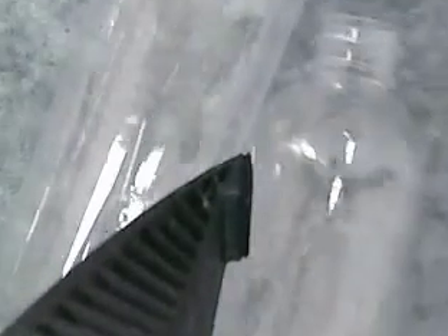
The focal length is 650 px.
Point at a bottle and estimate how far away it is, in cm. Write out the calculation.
Location: (200, 10)
Opposite edges: (99, 35), (258, 104)
Span in pixels = √((258 - 99)² + (104 - 35)²) = 173 px
Physical span ≈ 4.4 cm
Depth = focal length × physical span / span in pixels = 650 × 4.4 / 173 = 16.5 cm
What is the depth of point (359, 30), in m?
0.171
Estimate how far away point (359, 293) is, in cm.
18.9
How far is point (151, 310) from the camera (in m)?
0.091
